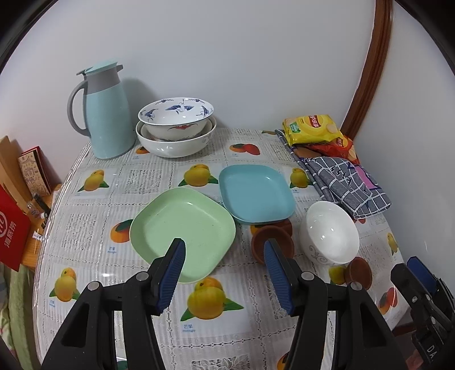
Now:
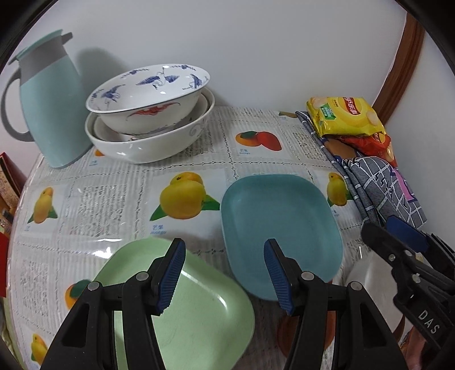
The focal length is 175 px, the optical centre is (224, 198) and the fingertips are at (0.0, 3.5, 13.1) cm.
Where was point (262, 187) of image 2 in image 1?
[243, 172]
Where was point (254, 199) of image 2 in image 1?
[238, 178]
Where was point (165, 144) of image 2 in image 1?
[187, 146]
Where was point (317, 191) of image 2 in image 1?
[280, 175]
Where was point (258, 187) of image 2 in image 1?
[240, 171]
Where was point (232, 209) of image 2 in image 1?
[225, 182]
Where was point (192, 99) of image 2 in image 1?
[203, 122]
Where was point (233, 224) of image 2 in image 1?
[226, 190]
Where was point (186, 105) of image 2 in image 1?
[200, 126]
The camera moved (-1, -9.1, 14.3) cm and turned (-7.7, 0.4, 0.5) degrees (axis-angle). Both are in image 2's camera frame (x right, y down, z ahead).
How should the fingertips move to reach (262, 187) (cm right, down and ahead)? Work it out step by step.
Match in image 1: (243, 172)
Lens distortion: small
Corrected for the turn = (243, 172) rotated by (7.7, -0.4, -0.5) degrees = (242, 147)
Parallax in y = 147 - 187 = -40 px
Pixels from centre = 147 - 198 = -51 px
Depth = (focal length × move down - pixels from centre × move ahead) / parallax = (175 × (-9.1) - (-51) × 14.3) / (-40) = (-1592.5 - (-729.3)) / (-40) = -863.2 / (-40) = 21.6 cm
Right of the camera = (x - centre x) × depth / focal length = (262 - 224) × 21.6 / 175 = 4.7 cm
Down from the camera = (y - centre y) × depth / focal length = (187 - 198) × 21.6 / 175 = -1.4 cm
Offset = (right, down, depth) - fingertips = (4.7, -1.4, 21.6) - (0.0, 3.5, 13.1) = (4.7, -4.9, 8.5) cm
Between the fingers? no
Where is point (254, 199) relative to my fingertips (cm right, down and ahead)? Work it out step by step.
Match in image 1: (238, 178)
Lens distortion: small
Corrected for the turn = (238, 178) rotated by (7.7, -0.4, -0.5) degrees = (237, 154)
Parallax in y = 154 - 199 = -45 px
Pixels from centre = 154 - 198 = -44 px
Depth = (focal length × move down - pixels from centre × move ahead) / parallax = (175 × (-9.1) - (-44) × 14.3) / (-45) = (-1592.5 - (-629.2)) / (-45) = -963.3 / (-45) = 21.4 cm
Right of the camera = (x - centre x) × depth / focal length = (254 - 224) × 21.4 / 175 = 3.7 cm
Down from the camera = (y - centre y) × depth / focal length = (199 - 198) × 21.4 / 175 = 0.1 cm
Offset = (right, down, depth) - fingertips = (3.7, 0.1, 21.4) - (0.0, 3.5, 13.1) = (3.7, -3.4, 8.3) cm
Between the fingers? no
